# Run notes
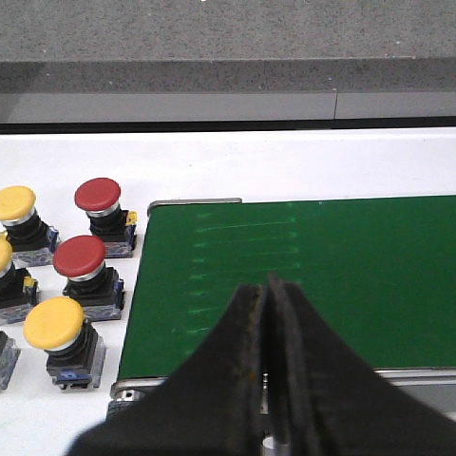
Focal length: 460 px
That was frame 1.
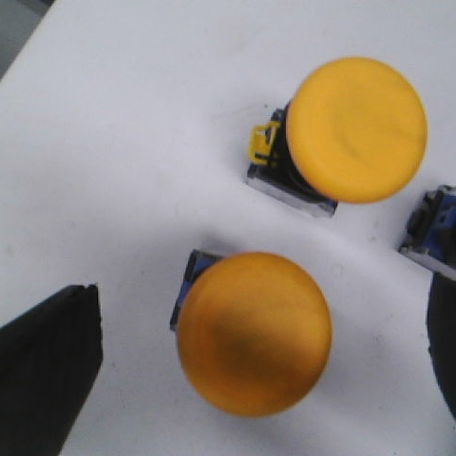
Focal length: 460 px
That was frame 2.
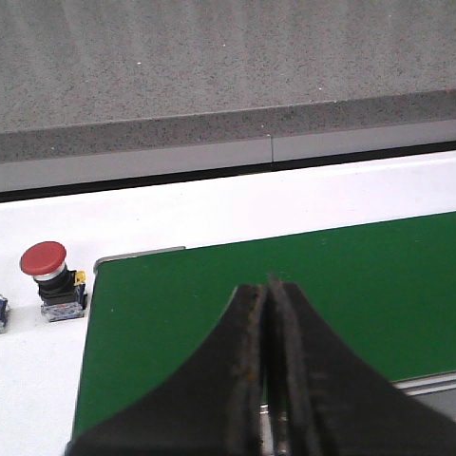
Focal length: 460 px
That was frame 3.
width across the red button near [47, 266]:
1.5 inches
